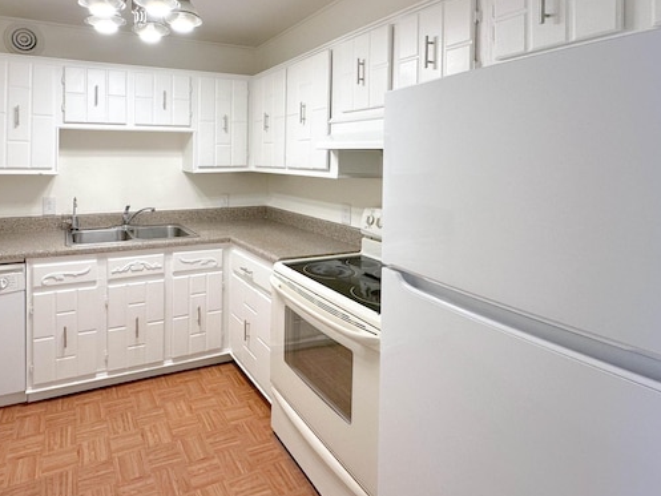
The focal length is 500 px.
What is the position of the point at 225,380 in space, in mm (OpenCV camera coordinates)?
(-691, 871, 3197)

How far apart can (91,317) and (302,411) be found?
155cm

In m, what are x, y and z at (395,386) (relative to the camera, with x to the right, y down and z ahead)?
(0.17, 0.36, 1.30)

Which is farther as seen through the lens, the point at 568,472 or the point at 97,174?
the point at 97,174

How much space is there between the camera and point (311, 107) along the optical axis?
9.36ft

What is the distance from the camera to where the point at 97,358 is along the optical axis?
2.96 meters

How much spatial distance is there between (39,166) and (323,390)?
2.36m

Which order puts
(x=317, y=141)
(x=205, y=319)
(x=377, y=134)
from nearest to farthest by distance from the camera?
(x=377, y=134)
(x=317, y=141)
(x=205, y=319)

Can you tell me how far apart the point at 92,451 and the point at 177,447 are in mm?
410

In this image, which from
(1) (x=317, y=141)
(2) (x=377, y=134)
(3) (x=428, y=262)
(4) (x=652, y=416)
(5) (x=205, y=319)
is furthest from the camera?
(5) (x=205, y=319)

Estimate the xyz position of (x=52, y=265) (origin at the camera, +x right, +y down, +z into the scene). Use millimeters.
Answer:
(-1594, 99, 2757)

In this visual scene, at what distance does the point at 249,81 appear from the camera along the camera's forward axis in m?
3.72

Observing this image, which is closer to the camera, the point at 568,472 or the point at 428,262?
the point at 568,472

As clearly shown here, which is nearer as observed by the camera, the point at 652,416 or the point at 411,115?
the point at 652,416

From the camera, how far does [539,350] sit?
0.89 metres

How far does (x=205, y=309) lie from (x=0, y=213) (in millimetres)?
1532

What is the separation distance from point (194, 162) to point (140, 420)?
1846 millimetres

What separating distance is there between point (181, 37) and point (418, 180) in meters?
3.24

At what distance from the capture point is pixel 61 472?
7.14ft

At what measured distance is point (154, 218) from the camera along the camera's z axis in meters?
3.77

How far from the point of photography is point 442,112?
112cm

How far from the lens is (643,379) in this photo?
75 centimetres

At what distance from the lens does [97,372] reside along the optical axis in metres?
2.98
